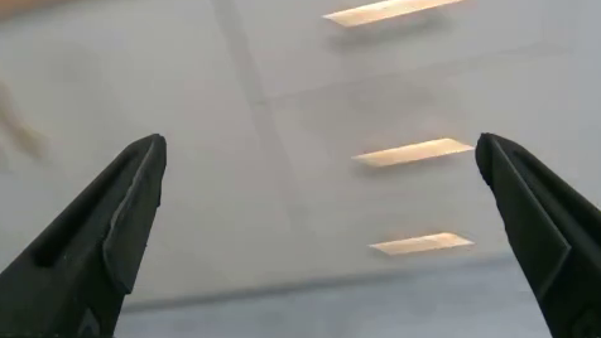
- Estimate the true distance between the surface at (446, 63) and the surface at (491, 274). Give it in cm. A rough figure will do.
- Straight line: 49 cm.
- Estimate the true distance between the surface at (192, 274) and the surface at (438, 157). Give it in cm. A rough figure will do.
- Straight line: 59 cm.
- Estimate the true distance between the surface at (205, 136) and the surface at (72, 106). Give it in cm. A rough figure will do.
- Straight line: 20 cm.
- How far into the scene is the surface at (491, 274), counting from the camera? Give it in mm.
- That's 849 mm.
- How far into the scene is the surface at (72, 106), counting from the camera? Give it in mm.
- It's roughly 607 mm from the lens.
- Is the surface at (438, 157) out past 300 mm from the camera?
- yes
